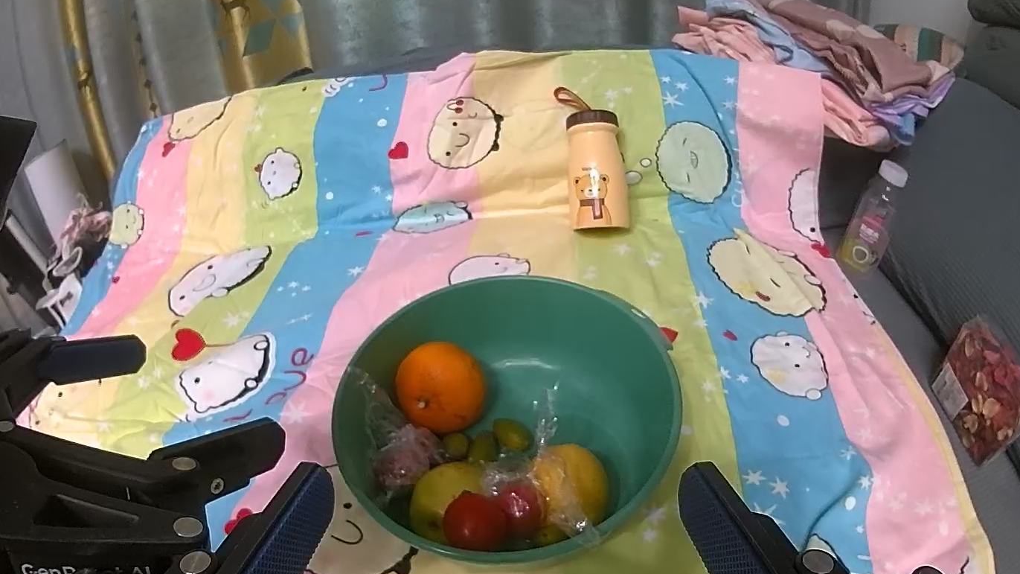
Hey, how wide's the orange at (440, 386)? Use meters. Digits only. 0.065
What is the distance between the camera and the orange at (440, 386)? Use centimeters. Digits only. 30.3
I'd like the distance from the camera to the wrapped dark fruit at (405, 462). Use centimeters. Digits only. 26.9
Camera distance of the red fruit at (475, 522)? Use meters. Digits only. 0.213
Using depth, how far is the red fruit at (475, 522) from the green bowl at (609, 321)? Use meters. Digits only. 0.169
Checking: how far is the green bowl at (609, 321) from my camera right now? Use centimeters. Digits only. 31.6
